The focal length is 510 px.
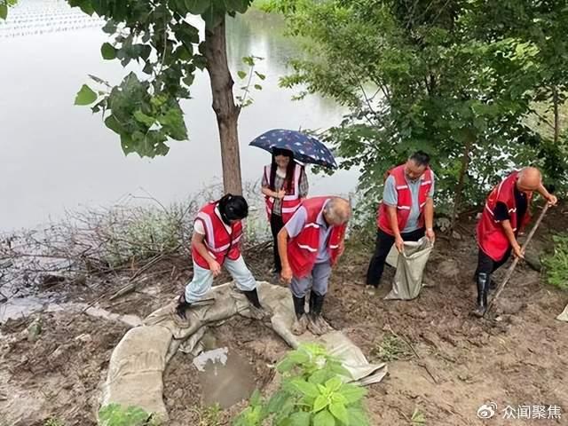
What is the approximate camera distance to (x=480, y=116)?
12.6ft

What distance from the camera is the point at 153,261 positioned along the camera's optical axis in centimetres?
479

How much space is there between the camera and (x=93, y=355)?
137 inches

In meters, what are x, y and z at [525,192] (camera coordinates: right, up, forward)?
(1.59, 0.14, 3.33)

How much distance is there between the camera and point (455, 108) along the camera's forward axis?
156 inches

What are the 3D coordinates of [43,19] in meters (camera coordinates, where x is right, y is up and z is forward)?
(-8.65, 6.96, 18.22)

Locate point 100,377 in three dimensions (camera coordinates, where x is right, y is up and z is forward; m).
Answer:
(-1.18, -1.06, 3.25)

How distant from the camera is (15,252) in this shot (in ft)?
17.8

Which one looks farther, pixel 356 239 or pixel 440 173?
pixel 356 239

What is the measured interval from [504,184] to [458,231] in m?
1.71

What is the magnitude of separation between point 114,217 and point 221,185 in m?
1.64

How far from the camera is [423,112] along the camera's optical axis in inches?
167

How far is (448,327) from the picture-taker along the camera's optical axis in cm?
357

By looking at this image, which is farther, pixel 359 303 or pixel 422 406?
pixel 359 303

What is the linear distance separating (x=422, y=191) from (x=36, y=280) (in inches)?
152

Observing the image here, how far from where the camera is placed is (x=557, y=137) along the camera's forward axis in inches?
206

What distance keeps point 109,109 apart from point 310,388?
1.69 metres

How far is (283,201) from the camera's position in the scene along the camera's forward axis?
3.73 metres

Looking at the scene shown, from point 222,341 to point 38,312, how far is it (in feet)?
5.86

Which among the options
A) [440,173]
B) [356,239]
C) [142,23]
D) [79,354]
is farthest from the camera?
[356,239]

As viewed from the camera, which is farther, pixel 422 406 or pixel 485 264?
pixel 485 264

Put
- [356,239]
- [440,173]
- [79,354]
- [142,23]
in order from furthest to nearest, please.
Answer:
1. [356,239]
2. [440,173]
3. [79,354]
4. [142,23]

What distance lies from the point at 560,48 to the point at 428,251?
5.70 feet
